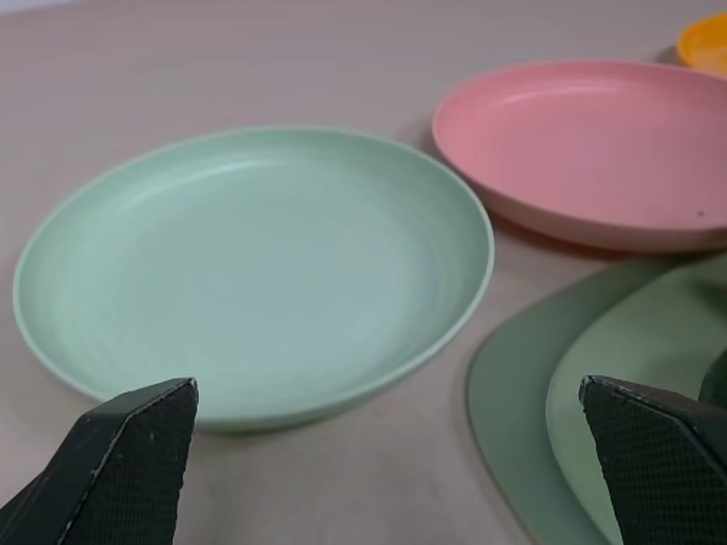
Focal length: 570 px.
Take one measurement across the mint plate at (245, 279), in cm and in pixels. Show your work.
Real size ≈ 18.2 cm
Endpoints: (14, 294), (492, 264)
Size in the image = √((492 − 14)² + (294 − 264)²) = 479 px
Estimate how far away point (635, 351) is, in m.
0.202
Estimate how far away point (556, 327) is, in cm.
21.4
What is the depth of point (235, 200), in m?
0.287
